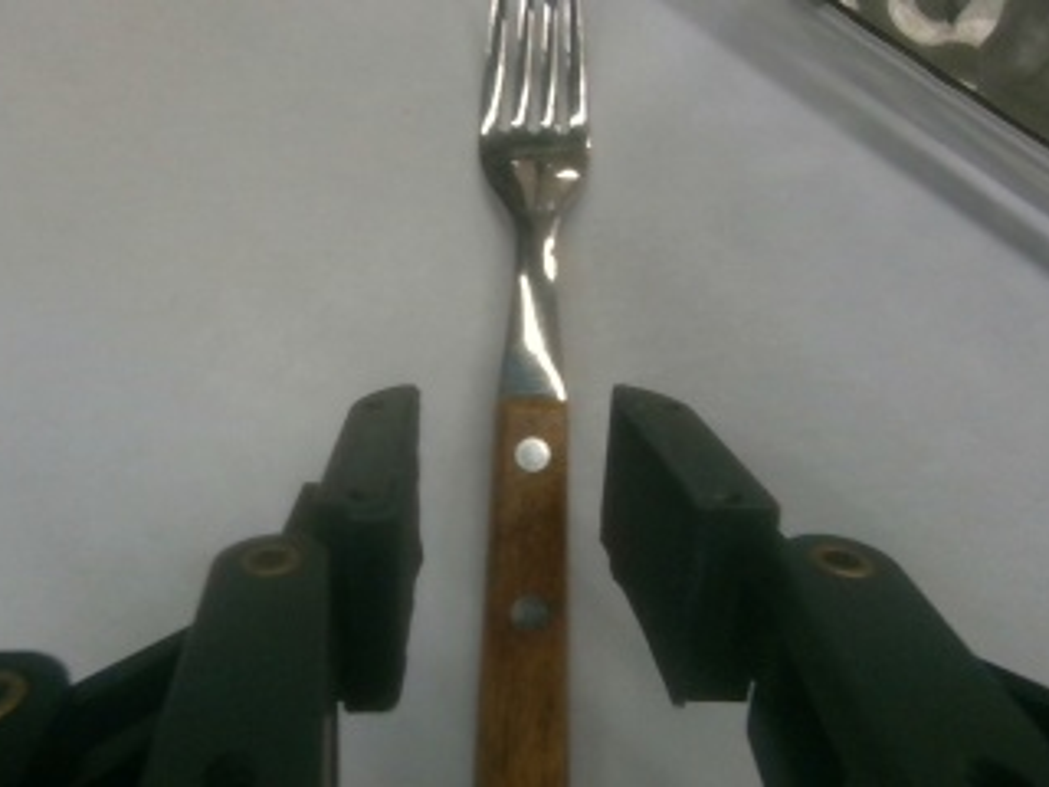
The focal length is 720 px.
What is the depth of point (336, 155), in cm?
16.2
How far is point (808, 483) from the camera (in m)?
0.14
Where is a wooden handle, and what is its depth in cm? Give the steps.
Location: (522, 677)
Edges: (486, 593), (565, 593)
Apparent span = 565 − 486 = 79 px
Actual span ≈ 1.1 cm
Distance from the camera = focal length × actual span / apparent span = 720 × 1.1 / 79 = 10.0 cm
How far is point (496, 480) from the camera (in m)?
0.12
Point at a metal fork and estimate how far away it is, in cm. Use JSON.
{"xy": [532, 129], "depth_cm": 16.1}
